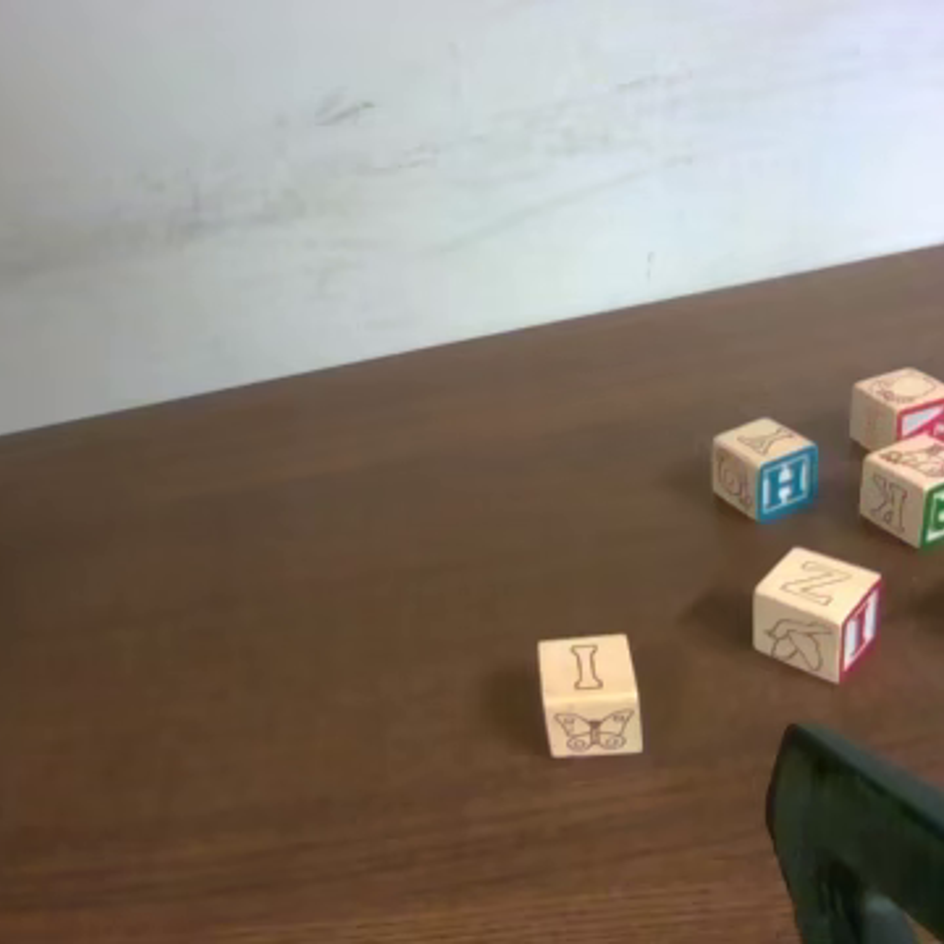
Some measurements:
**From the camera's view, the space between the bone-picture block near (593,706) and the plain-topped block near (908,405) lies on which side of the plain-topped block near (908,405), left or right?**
left

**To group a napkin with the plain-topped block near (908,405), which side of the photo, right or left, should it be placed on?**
right

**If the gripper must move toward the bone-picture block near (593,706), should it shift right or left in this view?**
right

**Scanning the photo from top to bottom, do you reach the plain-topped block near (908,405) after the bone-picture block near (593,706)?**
no

